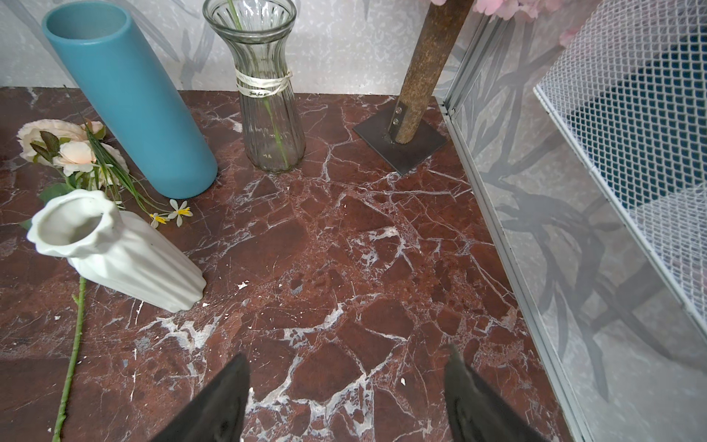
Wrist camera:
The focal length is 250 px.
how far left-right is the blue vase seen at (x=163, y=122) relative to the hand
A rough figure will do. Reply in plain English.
Probably 22 centimeters to the left.

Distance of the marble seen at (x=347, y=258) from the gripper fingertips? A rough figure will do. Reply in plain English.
I'd put it at 29 centimeters.

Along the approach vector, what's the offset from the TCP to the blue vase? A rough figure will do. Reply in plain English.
I'd say 25 centimeters.

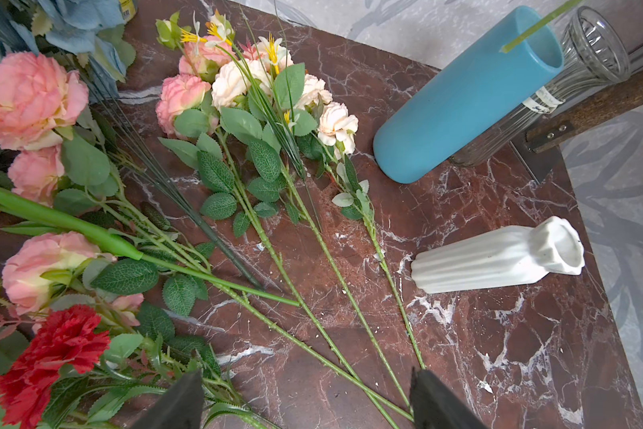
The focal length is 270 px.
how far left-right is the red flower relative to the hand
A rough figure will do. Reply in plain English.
Probably 16 centimeters to the left.

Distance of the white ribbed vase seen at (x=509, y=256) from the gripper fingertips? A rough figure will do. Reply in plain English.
I'd put it at 27 centimeters.

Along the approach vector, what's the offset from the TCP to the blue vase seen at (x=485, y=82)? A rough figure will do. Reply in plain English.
I'd say 25 centimeters.

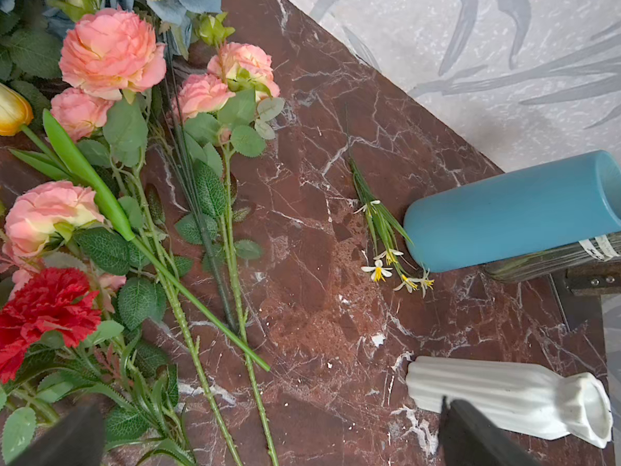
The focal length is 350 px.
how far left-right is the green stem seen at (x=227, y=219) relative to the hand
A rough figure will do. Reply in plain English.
Probably 5 centimeters to the left.

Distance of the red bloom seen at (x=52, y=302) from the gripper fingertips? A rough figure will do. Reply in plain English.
I'd put it at 18 centimeters.

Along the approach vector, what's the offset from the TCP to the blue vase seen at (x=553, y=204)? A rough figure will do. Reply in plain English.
I'd say 25 centimeters.

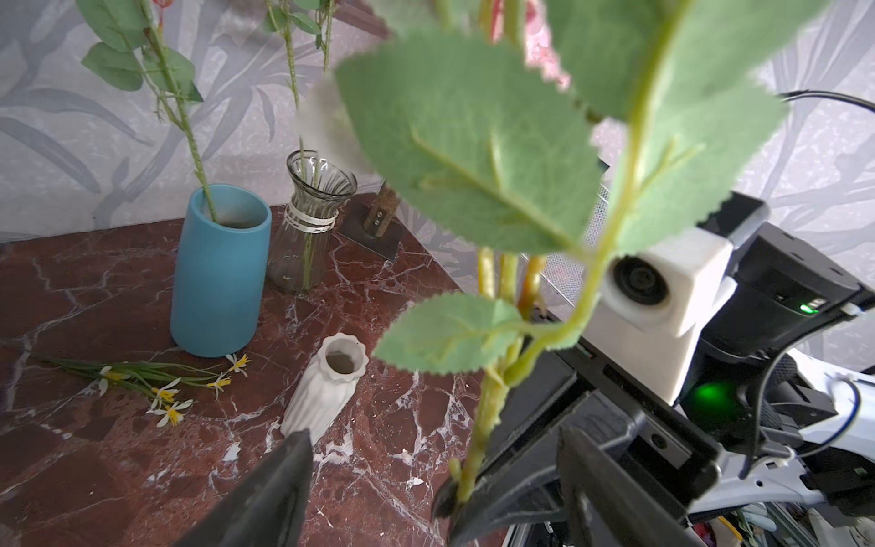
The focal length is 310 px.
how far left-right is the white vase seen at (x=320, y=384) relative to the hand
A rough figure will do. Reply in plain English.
Probably 12 centimeters to the left.

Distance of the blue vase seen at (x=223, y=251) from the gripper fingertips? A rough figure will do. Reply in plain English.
I'd put it at 31 centimeters.

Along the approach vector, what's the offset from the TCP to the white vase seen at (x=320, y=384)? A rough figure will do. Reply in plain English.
I'd say 17 centimeters.

